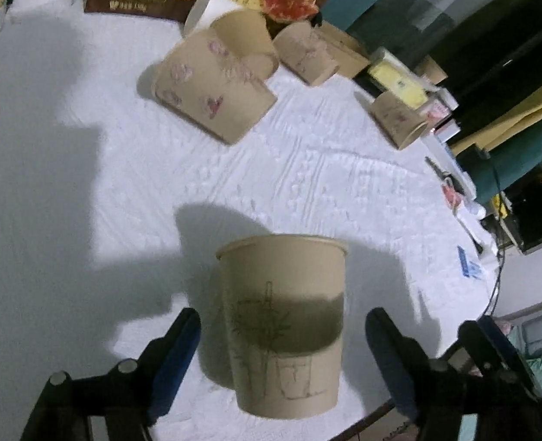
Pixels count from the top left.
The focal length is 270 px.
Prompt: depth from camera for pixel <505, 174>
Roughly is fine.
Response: 727 mm

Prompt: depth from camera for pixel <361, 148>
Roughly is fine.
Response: 328 mm

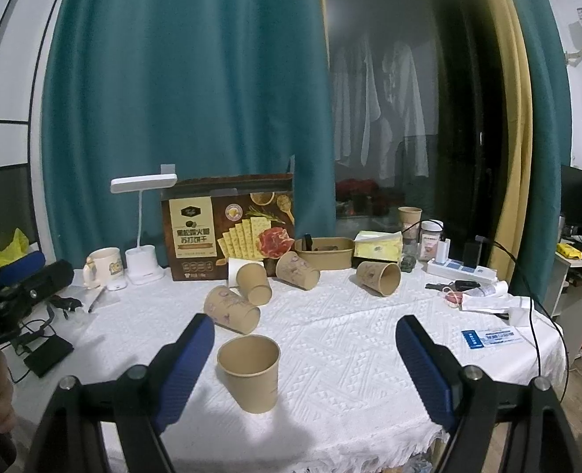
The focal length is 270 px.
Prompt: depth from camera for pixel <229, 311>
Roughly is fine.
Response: 436 mm

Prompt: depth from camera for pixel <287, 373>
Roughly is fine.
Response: 352 mm

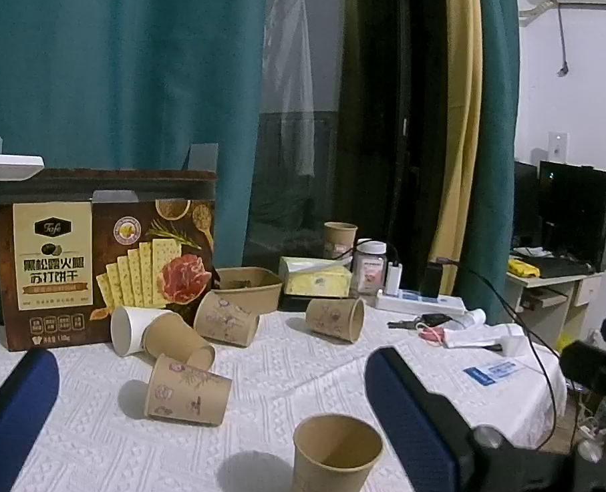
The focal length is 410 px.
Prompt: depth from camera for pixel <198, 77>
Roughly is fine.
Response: 647 mm

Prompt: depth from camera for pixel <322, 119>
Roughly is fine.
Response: 1569 mm

